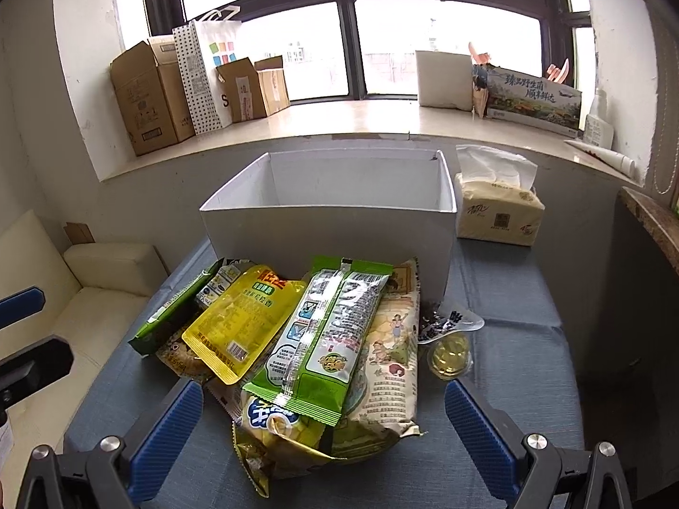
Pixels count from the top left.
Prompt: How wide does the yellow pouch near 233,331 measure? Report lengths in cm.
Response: 11 centimetres.

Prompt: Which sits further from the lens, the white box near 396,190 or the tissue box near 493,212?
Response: The white box.

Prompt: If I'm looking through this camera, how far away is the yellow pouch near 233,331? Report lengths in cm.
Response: 26 centimetres.

